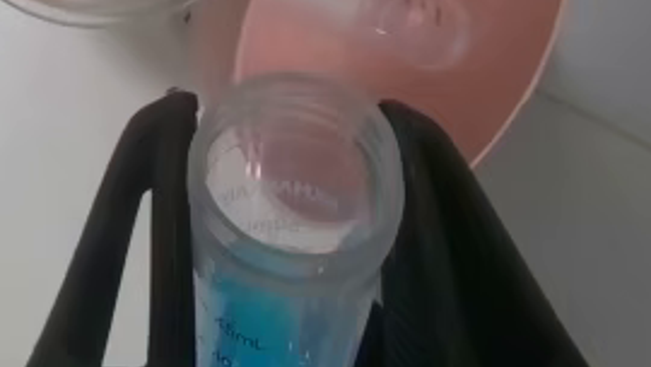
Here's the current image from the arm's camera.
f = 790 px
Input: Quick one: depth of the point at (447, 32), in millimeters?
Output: 330mm.
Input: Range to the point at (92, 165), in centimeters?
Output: 29.7cm.
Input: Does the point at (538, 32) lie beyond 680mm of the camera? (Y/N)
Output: N.
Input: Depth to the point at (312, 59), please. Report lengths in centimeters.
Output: 32.8cm.
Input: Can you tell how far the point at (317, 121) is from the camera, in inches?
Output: 4.5in.
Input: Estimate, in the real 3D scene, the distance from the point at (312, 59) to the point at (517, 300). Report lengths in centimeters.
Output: 24.8cm.
